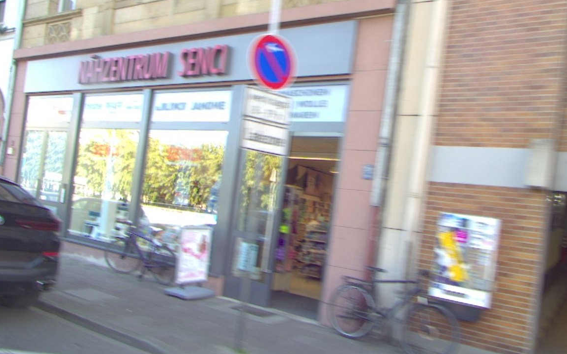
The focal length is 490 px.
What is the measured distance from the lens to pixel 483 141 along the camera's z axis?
606 cm

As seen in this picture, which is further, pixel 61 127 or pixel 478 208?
pixel 61 127

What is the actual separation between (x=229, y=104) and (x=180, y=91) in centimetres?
113

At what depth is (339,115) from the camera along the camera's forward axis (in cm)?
748

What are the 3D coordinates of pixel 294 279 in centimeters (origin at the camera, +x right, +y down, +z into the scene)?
(27, 235, 1139)

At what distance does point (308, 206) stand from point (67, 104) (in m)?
7.77

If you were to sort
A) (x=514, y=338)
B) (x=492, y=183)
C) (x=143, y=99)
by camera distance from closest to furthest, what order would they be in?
1. (x=514, y=338)
2. (x=492, y=183)
3. (x=143, y=99)

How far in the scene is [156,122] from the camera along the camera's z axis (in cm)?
976

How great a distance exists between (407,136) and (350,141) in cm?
84

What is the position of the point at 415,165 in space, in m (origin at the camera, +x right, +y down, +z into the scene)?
(1.78, -0.14, 6.49)

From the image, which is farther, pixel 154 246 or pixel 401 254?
pixel 154 246

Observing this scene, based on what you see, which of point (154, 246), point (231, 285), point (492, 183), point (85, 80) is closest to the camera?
point (492, 183)

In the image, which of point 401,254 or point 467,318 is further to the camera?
point 401,254

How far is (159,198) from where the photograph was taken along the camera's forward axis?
43.7 ft

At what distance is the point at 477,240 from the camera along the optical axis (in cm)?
568

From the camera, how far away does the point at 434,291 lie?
19.3 ft

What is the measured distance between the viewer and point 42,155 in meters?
12.0

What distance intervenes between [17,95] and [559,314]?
13.3 metres

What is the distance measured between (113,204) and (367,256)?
6.40 m

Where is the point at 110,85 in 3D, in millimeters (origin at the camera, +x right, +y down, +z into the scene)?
(-3607, -1824, 10587)

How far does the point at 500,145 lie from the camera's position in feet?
19.4

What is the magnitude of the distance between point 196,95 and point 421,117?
444cm

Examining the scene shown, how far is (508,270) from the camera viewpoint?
18.6 feet
